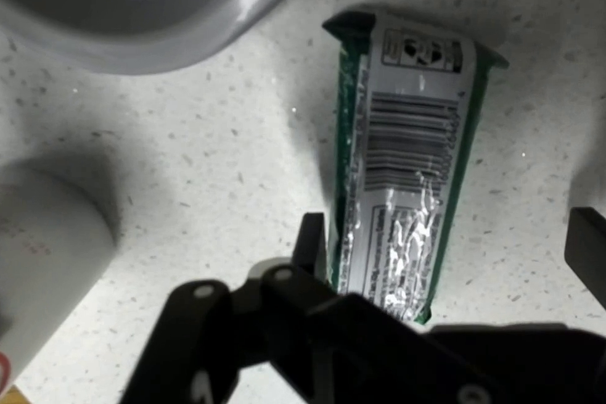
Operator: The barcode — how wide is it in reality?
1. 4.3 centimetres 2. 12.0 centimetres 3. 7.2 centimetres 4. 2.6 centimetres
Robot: 4.
